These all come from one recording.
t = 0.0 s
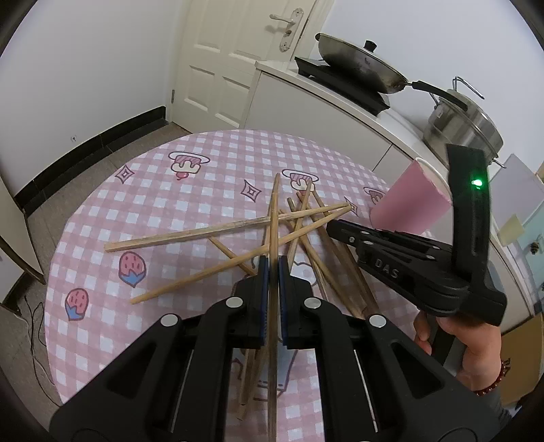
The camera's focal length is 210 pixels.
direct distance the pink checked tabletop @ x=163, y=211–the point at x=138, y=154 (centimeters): 125.9
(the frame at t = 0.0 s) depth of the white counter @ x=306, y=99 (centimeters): 45.8
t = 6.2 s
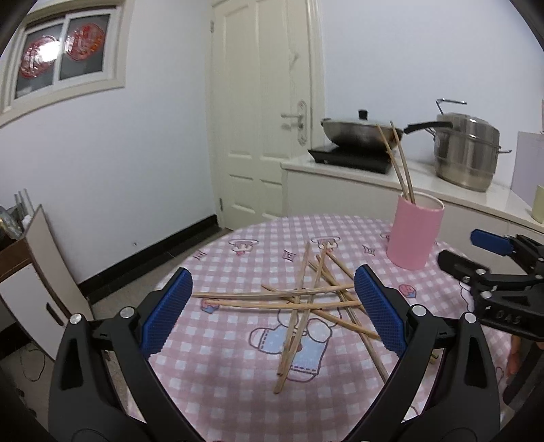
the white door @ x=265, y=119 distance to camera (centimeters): 122.5
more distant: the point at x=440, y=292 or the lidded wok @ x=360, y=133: lidded wok @ x=360, y=133
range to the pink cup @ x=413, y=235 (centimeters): 26.2
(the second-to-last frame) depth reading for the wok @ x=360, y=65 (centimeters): 43.1
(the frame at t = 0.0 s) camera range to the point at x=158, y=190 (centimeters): 20.0
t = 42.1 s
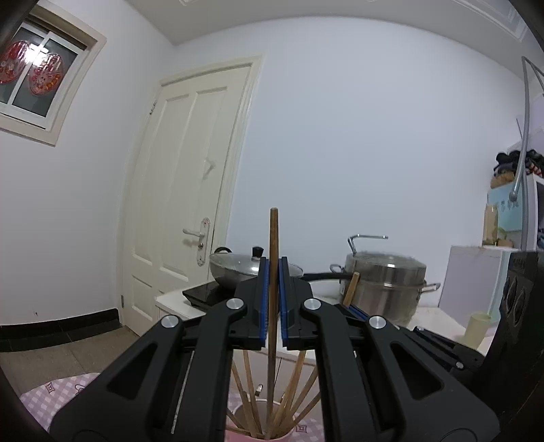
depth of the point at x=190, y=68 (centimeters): 127.5
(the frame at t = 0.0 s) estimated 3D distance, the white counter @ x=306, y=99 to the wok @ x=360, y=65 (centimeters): 19.6
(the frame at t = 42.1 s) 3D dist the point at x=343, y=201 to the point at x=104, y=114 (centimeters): 162.9
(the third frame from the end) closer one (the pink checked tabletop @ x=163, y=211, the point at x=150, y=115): pink checked tabletop @ x=163, y=211
